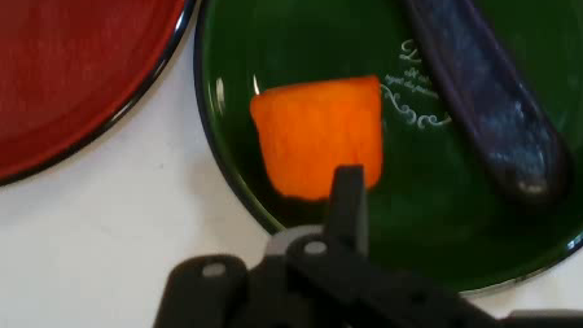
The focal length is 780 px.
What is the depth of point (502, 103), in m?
0.364
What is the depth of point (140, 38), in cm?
40.2
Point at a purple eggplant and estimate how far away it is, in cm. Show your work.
Position in the image: (525, 156)
Opposite edges: (414, 35), (473, 2)
Size in the image = √((473 - 414)² + (35 - 2)²) = 68 px
Physical size ≈ 3.2 cm
Distance = focal length × physical size / size in the image = 780 × 3.2 / 68 = 36.7 cm
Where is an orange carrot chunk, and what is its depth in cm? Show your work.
Position in the image: (320, 126)
Opposite edges: (261, 147), (379, 133)
Size in the image = √((379 - 261)² + (147 - 133)²) = 119 px
Physical size ≈ 5.4 cm
Distance = focal length × physical size / size in the image = 780 × 5.4 / 119 = 35.4 cm
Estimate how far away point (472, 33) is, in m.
0.368
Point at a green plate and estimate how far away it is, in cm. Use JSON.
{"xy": [301, 7], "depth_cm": 40.7}
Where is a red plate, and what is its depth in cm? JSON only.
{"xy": [75, 39], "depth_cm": 40.3}
